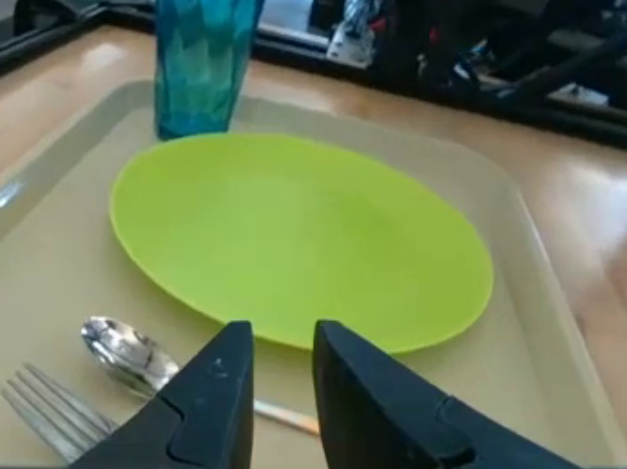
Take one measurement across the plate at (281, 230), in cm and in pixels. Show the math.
Actual size: about 23.7 cm
Edge pixels: (113, 191), (491, 294)
Size in pixels = sqrt((491 - 113)^2 + (294 - 191)^2) = 392 px
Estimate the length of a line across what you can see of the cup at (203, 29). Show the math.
Actual size: about 7.4 cm
Edge pixels: (156, 29), (254, 29)
Size in pixels = 254 - 156 = 98 px
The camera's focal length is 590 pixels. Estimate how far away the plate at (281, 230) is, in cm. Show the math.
Distance from the camera = focal length * actual size / size in pixels = 590 * 23.7 / 392 = 35.7 cm
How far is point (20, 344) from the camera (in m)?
0.274
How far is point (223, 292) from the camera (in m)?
0.315
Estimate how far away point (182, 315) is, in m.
0.311
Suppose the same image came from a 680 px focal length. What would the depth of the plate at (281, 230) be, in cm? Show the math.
Distance from the camera = focal length * actual size / size in pixels = 680 * 23.7 / 392 = 41.1 cm
